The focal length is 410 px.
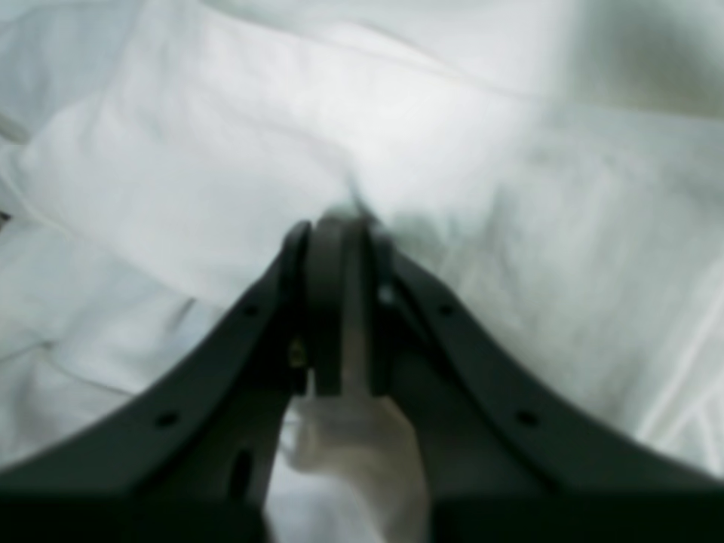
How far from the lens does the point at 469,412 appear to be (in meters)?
0.07

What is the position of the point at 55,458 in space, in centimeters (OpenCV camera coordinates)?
(-3.8, 2.3, 5.0)

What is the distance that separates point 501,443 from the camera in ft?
0.19

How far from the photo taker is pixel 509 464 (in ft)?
0.18

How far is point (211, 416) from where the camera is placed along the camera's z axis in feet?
0.20

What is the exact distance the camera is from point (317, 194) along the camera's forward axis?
0.417 feet

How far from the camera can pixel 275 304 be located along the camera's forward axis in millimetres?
87

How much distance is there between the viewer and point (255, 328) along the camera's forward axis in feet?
0.26

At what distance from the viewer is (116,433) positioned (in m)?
0.06

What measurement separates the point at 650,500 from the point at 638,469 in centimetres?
1.2

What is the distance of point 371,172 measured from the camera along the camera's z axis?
0.12 meters

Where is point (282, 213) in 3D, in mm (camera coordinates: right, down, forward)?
(-25, -18, 129)

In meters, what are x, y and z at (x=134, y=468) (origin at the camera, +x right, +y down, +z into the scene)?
(-0.028, 0.024, 0.049)
